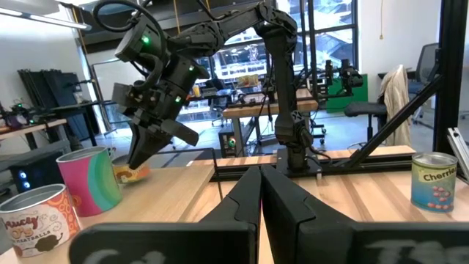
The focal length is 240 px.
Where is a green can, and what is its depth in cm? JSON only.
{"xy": [434, 164], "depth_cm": 43.1}
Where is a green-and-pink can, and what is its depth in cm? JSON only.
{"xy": [85, 166], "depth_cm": 31.6}
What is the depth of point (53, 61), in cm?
396.3
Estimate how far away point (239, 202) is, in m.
0.069
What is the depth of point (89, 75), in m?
4.517
